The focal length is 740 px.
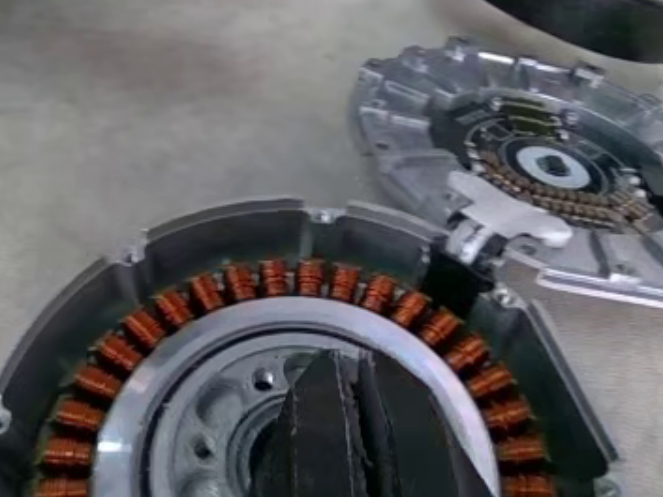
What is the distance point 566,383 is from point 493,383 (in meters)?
0.011

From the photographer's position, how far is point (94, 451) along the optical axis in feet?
0.352

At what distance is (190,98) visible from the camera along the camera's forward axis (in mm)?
180

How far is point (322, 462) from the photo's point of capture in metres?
0.072

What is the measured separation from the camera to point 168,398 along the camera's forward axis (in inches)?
4.39

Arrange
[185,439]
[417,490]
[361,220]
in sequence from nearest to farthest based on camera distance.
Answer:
[417,490], [185,439], [361,220]

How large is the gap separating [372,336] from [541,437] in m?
0.030

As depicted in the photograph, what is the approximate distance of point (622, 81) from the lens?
0.202 metres

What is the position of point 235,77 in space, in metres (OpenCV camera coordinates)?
(-0.024, -0.043, 0.187)

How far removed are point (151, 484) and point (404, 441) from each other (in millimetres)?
45

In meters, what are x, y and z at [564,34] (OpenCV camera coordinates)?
(0.053, -0.049, 0.175)

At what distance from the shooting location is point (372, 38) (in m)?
0.204

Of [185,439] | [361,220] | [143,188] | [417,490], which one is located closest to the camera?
[417,490]

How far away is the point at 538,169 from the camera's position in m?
0.161

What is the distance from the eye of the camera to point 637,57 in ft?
0.591

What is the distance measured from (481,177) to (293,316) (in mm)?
54

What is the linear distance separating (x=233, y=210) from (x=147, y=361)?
0.030 metres

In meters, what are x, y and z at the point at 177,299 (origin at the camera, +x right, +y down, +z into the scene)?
(-0.026, 0.009, 0.123)

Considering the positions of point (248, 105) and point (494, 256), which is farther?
point (248, 105)

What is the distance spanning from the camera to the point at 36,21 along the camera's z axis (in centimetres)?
19.0

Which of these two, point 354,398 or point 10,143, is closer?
point 354,398

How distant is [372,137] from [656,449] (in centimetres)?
7.7
